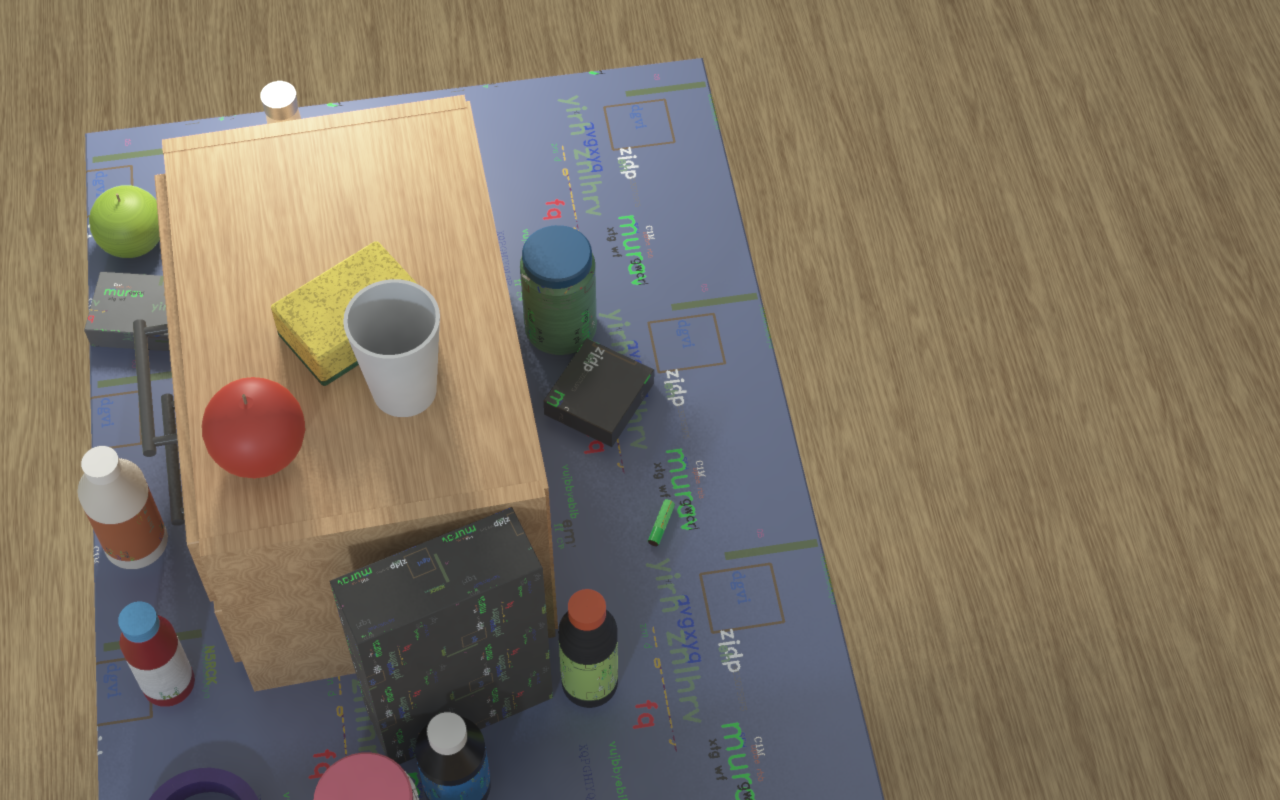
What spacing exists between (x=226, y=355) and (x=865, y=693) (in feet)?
4.524

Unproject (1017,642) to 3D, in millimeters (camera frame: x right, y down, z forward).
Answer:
(528, 339, 2718)

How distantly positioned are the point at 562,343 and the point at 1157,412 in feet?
4.601

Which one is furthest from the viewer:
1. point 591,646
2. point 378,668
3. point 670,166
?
point 670,166

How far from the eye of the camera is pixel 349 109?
199.1cm

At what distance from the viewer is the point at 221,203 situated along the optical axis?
5.298 ft

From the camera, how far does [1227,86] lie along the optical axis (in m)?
3.266

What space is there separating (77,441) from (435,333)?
161.1 cm

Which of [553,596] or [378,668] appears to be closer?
[378,668]

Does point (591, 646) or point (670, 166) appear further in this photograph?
point (670, 166)

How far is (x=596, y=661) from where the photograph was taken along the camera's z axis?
1.565 meters

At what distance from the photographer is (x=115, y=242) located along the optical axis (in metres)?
1.845

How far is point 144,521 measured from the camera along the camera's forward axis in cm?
166.1

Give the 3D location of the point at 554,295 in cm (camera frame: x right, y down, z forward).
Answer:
(-7.7, -9.4, 174.3)

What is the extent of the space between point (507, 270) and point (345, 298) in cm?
38.4

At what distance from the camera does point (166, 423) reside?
170.6 cm

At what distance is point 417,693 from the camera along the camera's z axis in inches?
59.79
